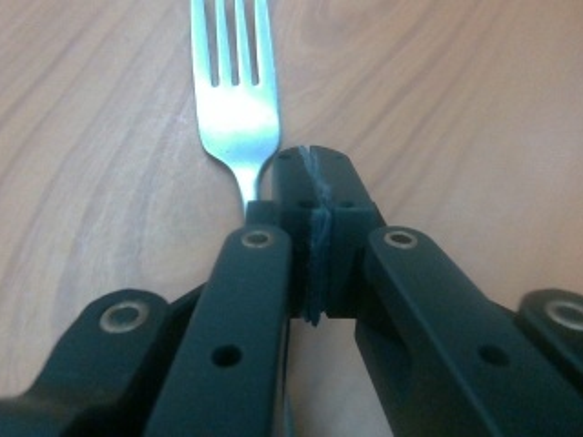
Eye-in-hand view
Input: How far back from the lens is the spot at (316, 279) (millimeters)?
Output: 88 mm
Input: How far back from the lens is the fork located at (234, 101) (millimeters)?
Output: 112 mm
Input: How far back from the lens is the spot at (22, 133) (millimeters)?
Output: 103 mm
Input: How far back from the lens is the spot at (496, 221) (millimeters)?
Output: 124 mm
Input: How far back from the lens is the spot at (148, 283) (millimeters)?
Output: 104 mm
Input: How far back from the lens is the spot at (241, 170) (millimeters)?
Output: 110 mm
